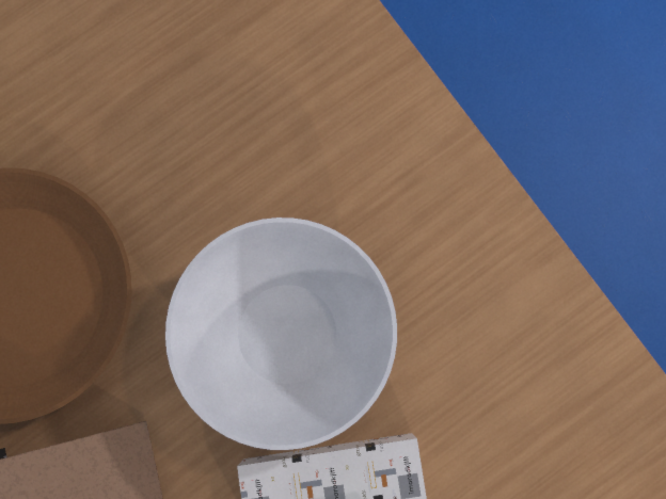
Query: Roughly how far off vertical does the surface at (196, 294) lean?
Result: around 27°
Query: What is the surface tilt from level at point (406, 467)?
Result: around 0°
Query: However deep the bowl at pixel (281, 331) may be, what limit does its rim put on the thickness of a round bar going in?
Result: around 14.9 cm
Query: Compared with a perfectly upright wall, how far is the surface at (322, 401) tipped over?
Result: around 39°
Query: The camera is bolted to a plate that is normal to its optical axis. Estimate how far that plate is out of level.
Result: around 7°
